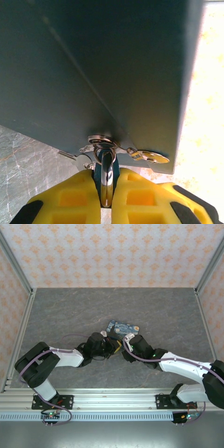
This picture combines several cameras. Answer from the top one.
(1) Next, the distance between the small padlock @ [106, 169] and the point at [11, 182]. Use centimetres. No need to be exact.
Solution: 9
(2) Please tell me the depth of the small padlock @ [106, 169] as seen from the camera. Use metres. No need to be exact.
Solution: 0.07
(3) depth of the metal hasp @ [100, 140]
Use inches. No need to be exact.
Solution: 3
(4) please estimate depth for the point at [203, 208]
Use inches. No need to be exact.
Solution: 5
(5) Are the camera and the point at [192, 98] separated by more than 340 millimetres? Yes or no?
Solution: Yes.
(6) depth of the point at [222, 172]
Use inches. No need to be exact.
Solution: 22
